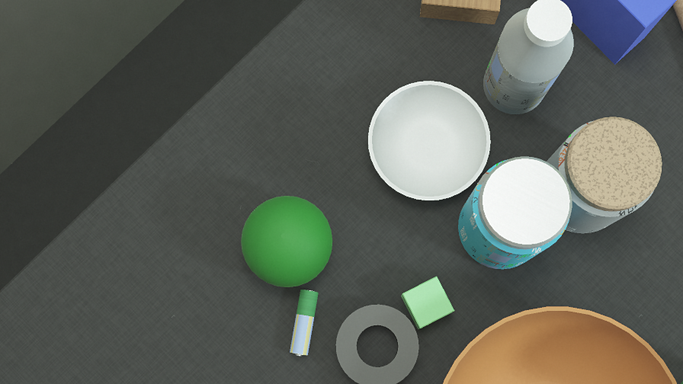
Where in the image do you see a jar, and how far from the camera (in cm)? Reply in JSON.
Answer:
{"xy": [514, 212], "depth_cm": 70.0}

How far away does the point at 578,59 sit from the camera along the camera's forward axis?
2.817ft

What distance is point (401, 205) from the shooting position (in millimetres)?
842

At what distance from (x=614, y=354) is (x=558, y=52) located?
234 mm

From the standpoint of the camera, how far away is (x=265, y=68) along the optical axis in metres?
0.86

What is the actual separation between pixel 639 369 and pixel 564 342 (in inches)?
2.27

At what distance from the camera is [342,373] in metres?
0.82

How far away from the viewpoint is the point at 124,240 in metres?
0.84

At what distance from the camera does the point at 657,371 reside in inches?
29.95

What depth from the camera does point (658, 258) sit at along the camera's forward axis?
2.726 ft

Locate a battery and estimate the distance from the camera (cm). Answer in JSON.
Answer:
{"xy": [303, 322], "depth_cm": 81.4}

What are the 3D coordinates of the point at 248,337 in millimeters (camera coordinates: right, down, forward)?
(-74, 114, 828)

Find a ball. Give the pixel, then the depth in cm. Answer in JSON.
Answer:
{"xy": [286, 241], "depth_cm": 76.9}

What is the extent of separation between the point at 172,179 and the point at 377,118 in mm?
173

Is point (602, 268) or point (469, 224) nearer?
point (469, 224)

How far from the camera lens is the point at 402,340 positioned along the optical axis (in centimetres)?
80.6

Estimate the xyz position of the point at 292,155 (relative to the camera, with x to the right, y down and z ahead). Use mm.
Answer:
(-40, -30, 850)

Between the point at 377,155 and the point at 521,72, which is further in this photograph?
the point at 377,155

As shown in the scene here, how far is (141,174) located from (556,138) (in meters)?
0.34
